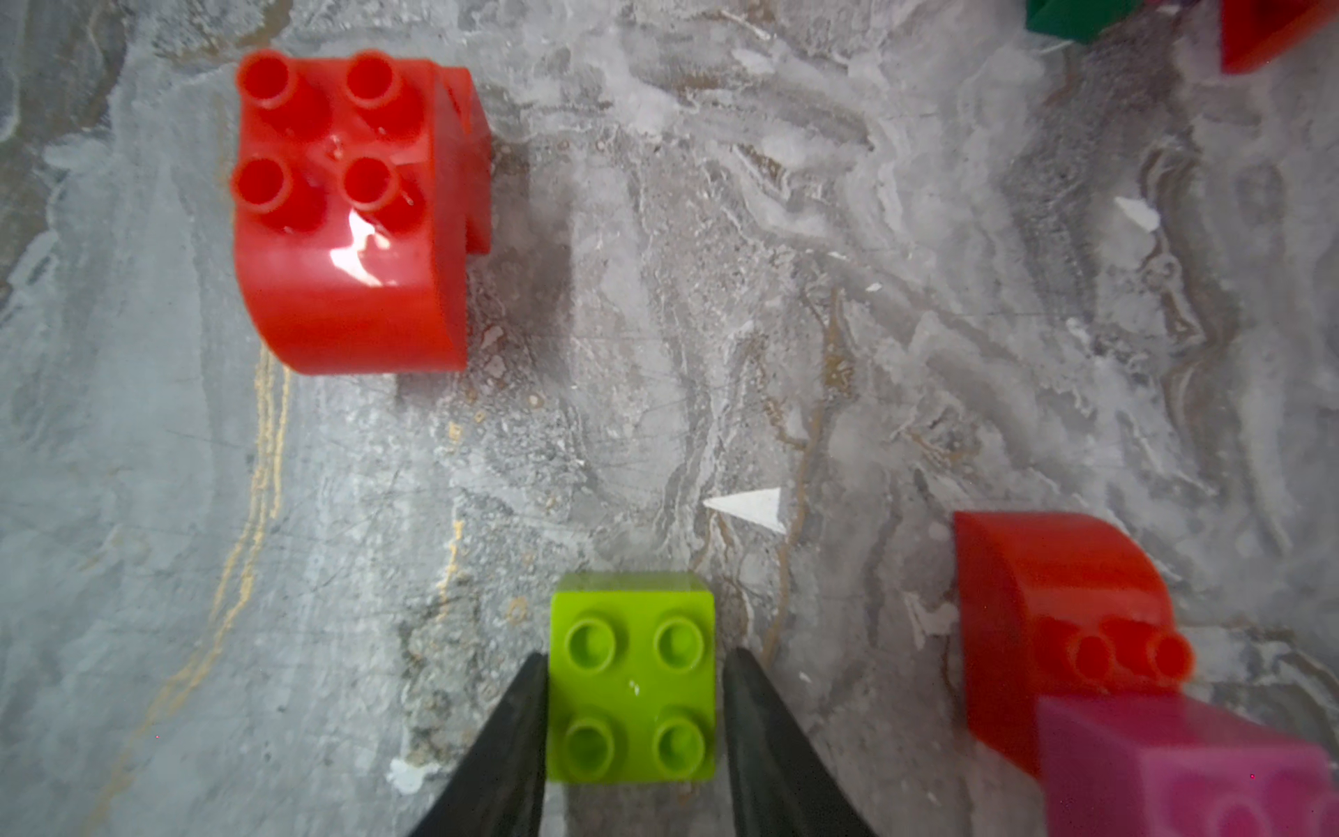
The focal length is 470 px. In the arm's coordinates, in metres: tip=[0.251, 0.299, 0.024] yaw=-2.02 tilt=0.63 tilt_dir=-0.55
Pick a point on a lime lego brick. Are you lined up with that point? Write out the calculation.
Lime lego brick: at (632, 678)
Where the gripper would land if lowered vertically: (646, 679)
Gap right in the image ≈ -0.002 m
Gap up in the image ≈ 0.002 m
Image right, in the arm's axes = (cos(yaw), sin(yaw)) = (cos(-2.02), sin(-2.02)) = (-0.434, -0.901)
Image up, in the arm's axes = (-sin(yaw), cos(yaw)) = (0.901, -0.434)
Move = gap right × image right + gap up × image up = -0.002 × (-0.434, -0.901) + 0.002 × (0.901, -0.434) = (0.003, 0.001) m
Goal = tip + move = (0.251, 0.299) + (0.003, 0.001) = (0.254, 0.300) m
Distance to move = √(0.003² + 0.001²) = 0.003 m
Lined up (within 0.02 m)? 0.003 < 0.02, so yes
